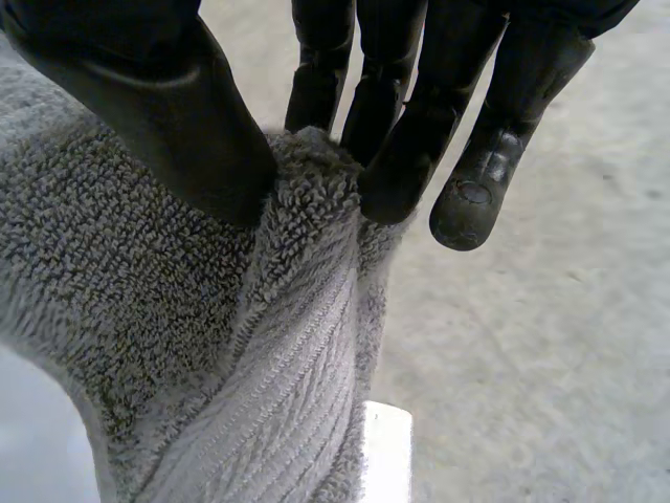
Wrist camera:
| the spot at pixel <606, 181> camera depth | 23 in |
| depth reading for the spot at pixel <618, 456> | 23 in |
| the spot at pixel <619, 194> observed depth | 23 in |
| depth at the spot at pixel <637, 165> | 22 in |
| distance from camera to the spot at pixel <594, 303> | 23 in |
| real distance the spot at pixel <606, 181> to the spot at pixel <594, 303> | 7 in |
